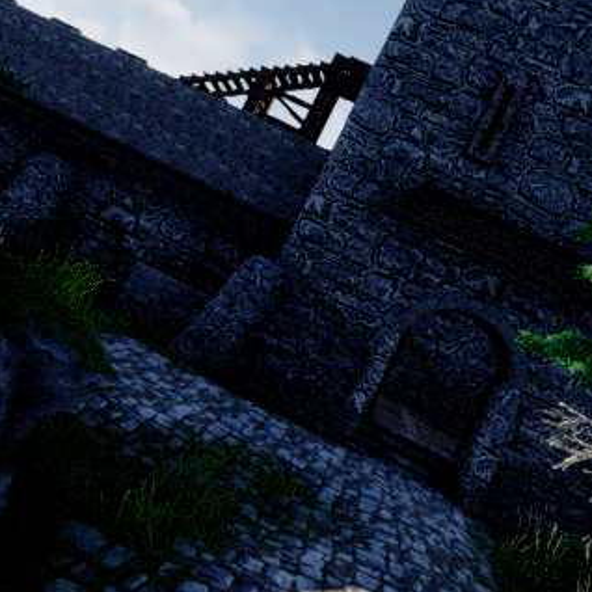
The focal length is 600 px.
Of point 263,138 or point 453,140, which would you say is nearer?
point 453,140

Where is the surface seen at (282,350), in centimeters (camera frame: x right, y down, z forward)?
(-30, 131, 1437)

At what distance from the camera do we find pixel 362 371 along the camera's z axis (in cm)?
1437

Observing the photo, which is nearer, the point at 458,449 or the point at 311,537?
the point at 311,537

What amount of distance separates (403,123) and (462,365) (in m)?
10.7

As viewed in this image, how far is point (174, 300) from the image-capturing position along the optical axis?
16283mm

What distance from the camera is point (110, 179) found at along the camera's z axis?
19148 mm

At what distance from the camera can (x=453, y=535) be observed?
10.4m

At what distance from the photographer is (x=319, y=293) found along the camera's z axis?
574 inches

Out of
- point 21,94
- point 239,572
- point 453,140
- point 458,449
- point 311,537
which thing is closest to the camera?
point 239,572

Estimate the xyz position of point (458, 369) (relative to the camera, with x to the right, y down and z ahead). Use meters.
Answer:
(6.07, 2.71, 21.86)

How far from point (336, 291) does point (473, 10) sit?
7.71m

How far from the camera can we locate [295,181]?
1787 centimetres

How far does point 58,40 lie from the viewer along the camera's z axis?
19.0 meters

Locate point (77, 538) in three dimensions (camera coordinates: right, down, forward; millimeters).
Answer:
(-1876, 2094, 5309)

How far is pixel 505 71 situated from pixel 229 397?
10.1 meters

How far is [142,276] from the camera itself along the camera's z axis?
16.4 meters

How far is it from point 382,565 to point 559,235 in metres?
9.43

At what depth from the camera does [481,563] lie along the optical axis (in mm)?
9742

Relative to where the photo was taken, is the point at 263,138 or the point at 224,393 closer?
the point at 224,393

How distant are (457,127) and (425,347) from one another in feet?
32.4

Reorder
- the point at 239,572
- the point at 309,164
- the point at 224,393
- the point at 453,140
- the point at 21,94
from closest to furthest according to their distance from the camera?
the point at 239,572 < the point at 224,393 < the point at 453,140 < the point at 309,164 < the point at 21,94

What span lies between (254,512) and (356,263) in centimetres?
773
